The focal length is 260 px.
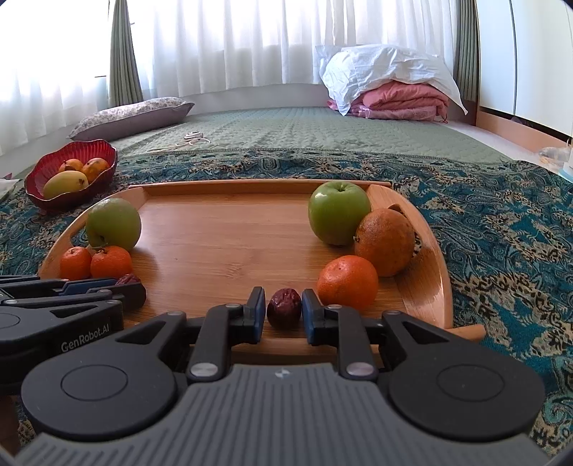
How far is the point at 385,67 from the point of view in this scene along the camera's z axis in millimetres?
1047

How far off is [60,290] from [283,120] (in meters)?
1.025

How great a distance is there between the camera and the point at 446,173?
1.459 ft

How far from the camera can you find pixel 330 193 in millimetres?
221

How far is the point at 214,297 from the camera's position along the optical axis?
0.620ft

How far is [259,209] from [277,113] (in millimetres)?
1101

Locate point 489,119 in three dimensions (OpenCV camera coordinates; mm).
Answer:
(1164, -618, 1084)

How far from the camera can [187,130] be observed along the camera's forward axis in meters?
0.963

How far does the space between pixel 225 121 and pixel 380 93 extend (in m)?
0.710

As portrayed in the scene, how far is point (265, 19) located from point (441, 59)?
109.6 cm

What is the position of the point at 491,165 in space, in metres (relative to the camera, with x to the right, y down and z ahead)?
(0.524, -0.158, 0.509)

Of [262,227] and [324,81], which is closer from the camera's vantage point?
[262,227]

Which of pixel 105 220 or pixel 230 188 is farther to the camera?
pixel 230 188

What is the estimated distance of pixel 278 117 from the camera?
1.099m

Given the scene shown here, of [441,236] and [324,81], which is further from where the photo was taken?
[324,81]

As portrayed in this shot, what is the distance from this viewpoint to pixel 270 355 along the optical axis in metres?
0.129

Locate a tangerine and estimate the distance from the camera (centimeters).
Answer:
[347, 283], 15.5 centimeters

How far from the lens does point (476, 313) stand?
6.25 inches
